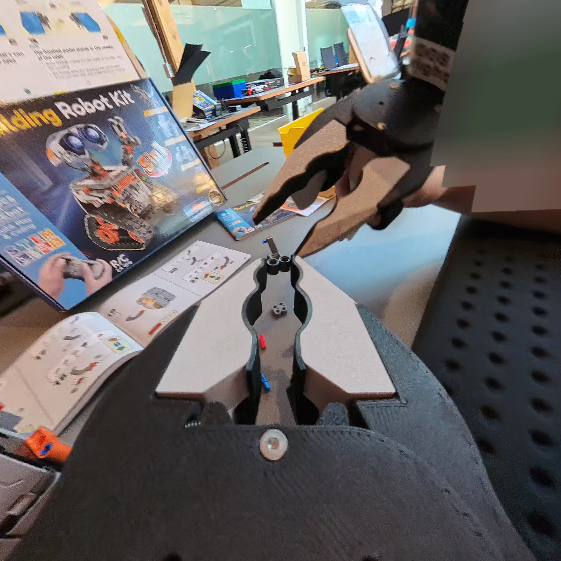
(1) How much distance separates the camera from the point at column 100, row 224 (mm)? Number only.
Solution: 326
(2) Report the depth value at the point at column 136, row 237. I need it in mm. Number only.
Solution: 356
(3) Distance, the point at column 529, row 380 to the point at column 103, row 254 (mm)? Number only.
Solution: 458
